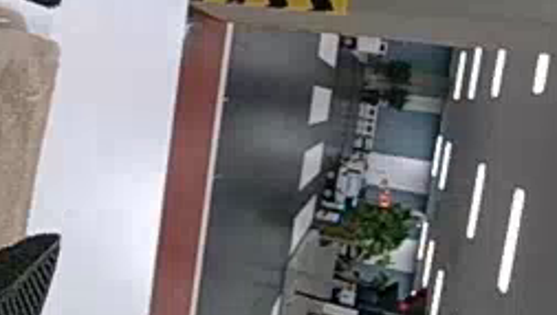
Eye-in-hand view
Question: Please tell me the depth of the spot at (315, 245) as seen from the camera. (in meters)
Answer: 8.856 m

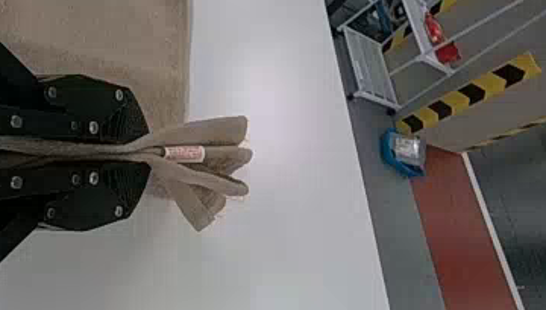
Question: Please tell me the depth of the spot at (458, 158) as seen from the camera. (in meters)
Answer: 2.689 m

